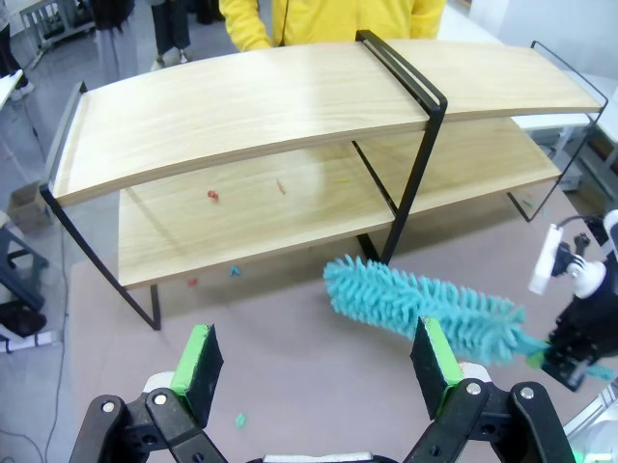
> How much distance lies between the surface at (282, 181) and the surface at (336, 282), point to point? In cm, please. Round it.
17 cm
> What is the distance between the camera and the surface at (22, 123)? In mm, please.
2013 mm
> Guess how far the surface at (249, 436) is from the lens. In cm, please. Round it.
46 cm
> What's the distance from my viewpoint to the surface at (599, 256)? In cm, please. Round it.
66 cm
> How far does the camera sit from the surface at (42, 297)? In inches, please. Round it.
50 in
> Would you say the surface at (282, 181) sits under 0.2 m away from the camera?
No
